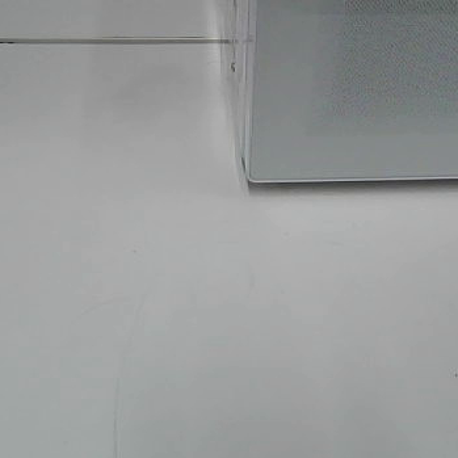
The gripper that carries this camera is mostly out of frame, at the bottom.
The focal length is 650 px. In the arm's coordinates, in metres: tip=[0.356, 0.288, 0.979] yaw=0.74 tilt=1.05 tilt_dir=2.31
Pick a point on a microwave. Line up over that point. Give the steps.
Microwave: at (352, 88)
Where the gripper would land: below the image
Gap right in the image ~ 0.079 m
Gap up in the image ~ 0.355 m
Image right, in the arm's axes = (cos(yaw), sin(yaw)) = (cos(0.74), sin(0.74)) = (0.738, 0.674)
Image up, in the arm's axes = (-sin(yaw), cos(yaw)) = (-0.674, 0.738)
Move = gap right * image right + gap up * image up = 0.079 * (0.738, 0.674) + 0.355 * (-0.674, 0.738) = (-0.181, 0.315) m
Target = tip + move = (0.356, 0.288) + (-0.181, 0.315) = (0.175, 0.603) m
Distance to move = sqrt((-0.181)**2 + 0.315**2) = 0.363 m
Lined up to begin with (within 0.02 m)? 0.363 >= 0.02, so no
